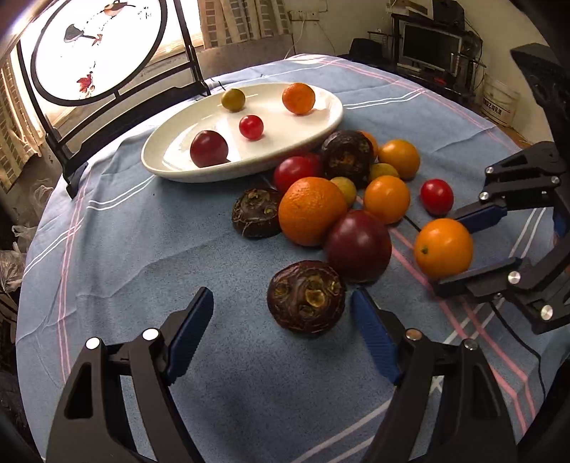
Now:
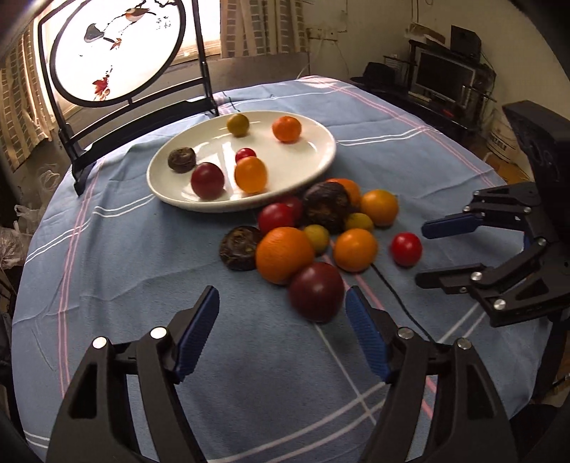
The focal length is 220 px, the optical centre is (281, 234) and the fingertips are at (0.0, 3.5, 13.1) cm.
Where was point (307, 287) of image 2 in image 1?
[349, 240]
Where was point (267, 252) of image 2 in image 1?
[294, 204]
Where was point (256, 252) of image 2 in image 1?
[279, 209]
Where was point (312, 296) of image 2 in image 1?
[357, 250]
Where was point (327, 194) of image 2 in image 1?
[348, 141]
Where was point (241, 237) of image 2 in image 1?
[257, 198]
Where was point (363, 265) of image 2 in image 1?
[398, 216]
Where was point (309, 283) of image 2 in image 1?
[350, 236]
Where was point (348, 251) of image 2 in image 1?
[381, 200]
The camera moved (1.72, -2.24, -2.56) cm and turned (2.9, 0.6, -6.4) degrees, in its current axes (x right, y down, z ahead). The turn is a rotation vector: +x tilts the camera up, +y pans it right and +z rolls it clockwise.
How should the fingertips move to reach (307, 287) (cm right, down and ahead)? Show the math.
Match in image 1: (349, 240)
Lens distortion: small
With the camera's turn undone = (349, 240) rotated by (-2.9, -0.6, 6.4) degrees = (345, 259)
Disparity in x = 345 − 307 = 38 px
Pixels from centre = 345 − 281 = 64 px
Depth = (focal length × move right − pixels from centre × move ahead) ÷ disparity = (220 × 1.72 − 64 × (-2.56)) ÷ 38 = (378.4 − (-163.84)) ÷ 38 = 542.24 ÷ 38 = 14.3 cm
Right of the camera = (x − centre x) × depth ÷ focal length = (307 − 281) × 14.3 ÷ 220 = 1.7 cm
Down from the camera = (y − centre y) × depth ÷ focal length = (287 − 234) × 14.3 ÷ 220 = 3.4 cm
Offset = (right, down, depth) − fingertips = (1.7, 3.4, 14.3) − (0.0, 3.5, 13.1) = (1.7, -0.1, 1.2) cm
Between the fingers? maybe
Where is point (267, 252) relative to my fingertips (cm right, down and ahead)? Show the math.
Match in image 1: (294, 204)
Lens distortion: small
With the camera's turn undone = (294, 204) rotated by (-2.9, -0.6, 6.4) degrees = (294, 217)
Disparity in y = 217 − 252 = -35 px
Pixels from centre = 217 − 234 = -17 px
Depth = (focal length × move down − pixels from centre × move ahead) ÷ disparity = (220 × (-2.24) − (-17) × (-2.56)) ÷ (-35) = (-492.8 − 43.52) ÷ (-35) = -536.32 ÷ (-35) = 15.3 cm
Right of the camera = (x − centre x) × depth ÷ focal length = (267 − 281) × 15.3 ÷ 220 = -1.0 cm
Down from the camera = (y − centre y) × depth ÷ focal length = (252 − 234) × 15.3 ÷ 220 = 1.3 cm
Offset = (right, down, depth) − fingertips = (-1.0, 1.3, 15.3) − (0.0, 3.5, 13.1) = (-1.0, -2.2, 2.2) cm
Between the fingers? no
